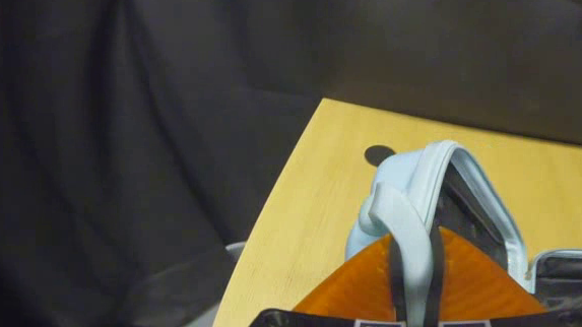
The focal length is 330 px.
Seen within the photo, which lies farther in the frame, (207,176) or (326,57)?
(207,176)

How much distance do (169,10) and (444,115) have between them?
1.905 ft

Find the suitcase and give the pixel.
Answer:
(469, 203)

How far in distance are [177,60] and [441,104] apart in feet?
1.735

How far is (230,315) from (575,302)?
42.0 centimetres

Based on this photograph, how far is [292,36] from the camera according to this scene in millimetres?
531

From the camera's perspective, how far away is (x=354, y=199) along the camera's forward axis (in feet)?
1.531

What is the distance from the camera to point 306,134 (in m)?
0.568

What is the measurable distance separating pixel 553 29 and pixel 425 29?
216 millimetres

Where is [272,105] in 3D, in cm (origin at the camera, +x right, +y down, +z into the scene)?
(-4.0, -13.3, 67.0)

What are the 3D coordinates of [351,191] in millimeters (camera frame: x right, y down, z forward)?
(88, 47, 477)

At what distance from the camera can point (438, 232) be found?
0.127 metres

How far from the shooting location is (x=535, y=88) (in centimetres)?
43.3

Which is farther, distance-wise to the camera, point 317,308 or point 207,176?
point 207,176

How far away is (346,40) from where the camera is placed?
503 mm

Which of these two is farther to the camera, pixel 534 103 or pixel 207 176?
pixel 207 176

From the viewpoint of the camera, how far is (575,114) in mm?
439

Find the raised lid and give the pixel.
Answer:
(411, 203)

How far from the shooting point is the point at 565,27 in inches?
12.76
